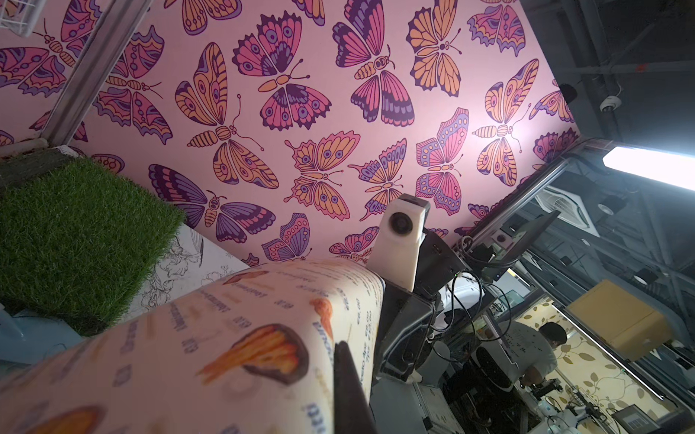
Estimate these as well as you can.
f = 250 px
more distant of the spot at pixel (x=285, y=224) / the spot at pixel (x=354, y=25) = spot at pixel (x=285, y=224)
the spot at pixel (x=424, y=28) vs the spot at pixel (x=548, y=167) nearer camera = spot at pixel (x=424, y=28)
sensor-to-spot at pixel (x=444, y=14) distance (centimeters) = 59.3
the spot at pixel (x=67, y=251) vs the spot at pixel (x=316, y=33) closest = spot at pixel (x=67, y=251)
